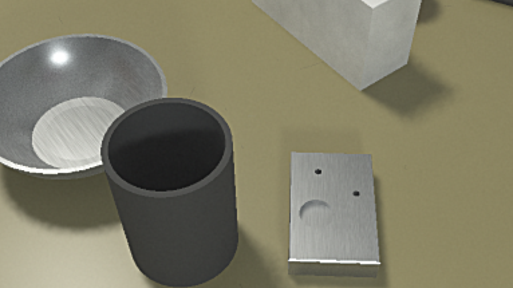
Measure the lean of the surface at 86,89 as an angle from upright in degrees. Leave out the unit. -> 54
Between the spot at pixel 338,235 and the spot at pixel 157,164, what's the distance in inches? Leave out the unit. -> 5
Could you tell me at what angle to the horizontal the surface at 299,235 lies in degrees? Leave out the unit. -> 0
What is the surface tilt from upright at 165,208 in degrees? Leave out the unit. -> 0
